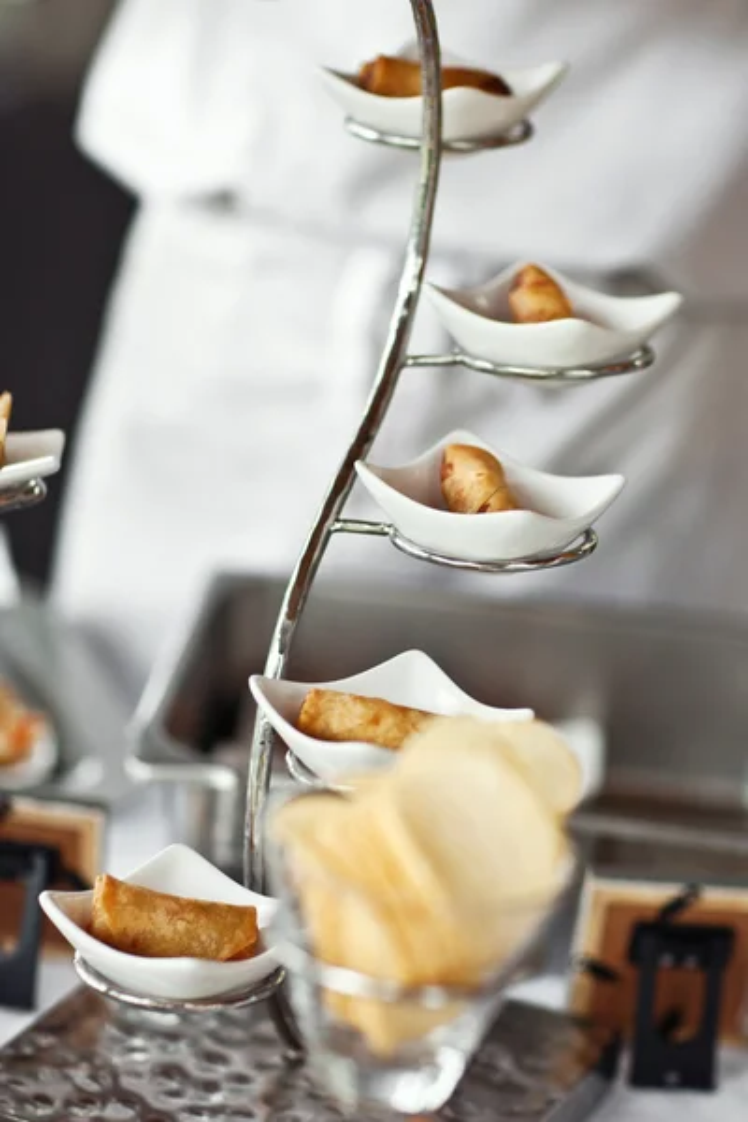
**Checking: how far is the white ceramic dish at column 373, row 681 from my camera right now (millimeters)? Just the number.**
990

**Checking: how far is the golden fried roll at column 171, row 924 from my camera right now (millimeters)? Just the number.**
962

**Checking: how far is the glass cup from my camera right now (millimeters)? Just the number.**
775

**Checking: how far is the spot at pixel column 644, row 877 from my camera right now (millimeters)? Just the number.**
1225

**Checking: how far is the spot at pixel column 98, row 926 from my camera right now (millimeters)? Just the number.**
960

**Checking: how far is the spot at pixel column 457, row 116 from my camera right now (millimeters)? Just the number.**
1052

**Work out how far the spot at pixel column 438, row 922 is from the camera's viewpoint. Report lengths in millimeters. Just the number.**
756

